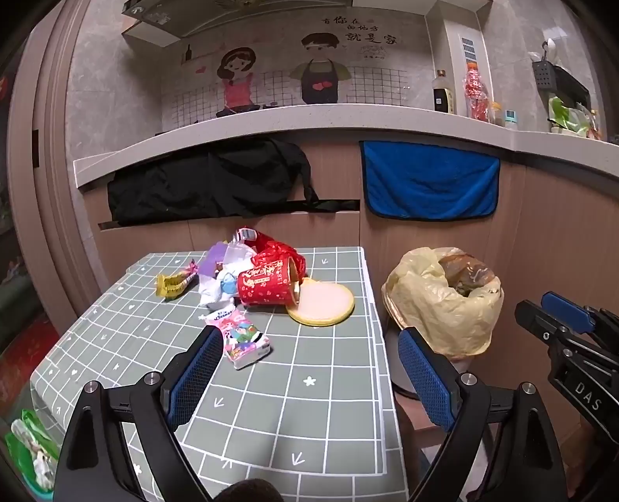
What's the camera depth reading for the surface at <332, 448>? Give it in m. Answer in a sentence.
It's about 0.172 metres away.
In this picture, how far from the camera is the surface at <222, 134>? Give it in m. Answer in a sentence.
It's roughly 0.466 metres from the lens.
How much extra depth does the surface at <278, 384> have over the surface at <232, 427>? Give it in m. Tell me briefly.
Approximately 0.057 metres.
